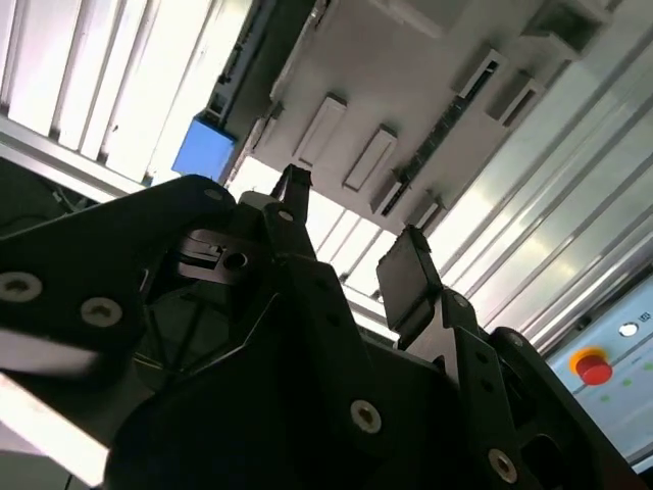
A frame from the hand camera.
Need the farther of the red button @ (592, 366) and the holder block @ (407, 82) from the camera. The red button
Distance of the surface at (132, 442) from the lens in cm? Approximately 5.3 centimetres
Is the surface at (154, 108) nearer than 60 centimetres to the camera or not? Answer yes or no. Yes
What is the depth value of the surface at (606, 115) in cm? Approximately 32.1 centimetres
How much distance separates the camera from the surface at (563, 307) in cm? Approximately 41.4 centimetres
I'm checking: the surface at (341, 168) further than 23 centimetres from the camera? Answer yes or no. Yes
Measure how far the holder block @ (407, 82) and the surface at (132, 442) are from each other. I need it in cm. Approximately 30.1 centimetres
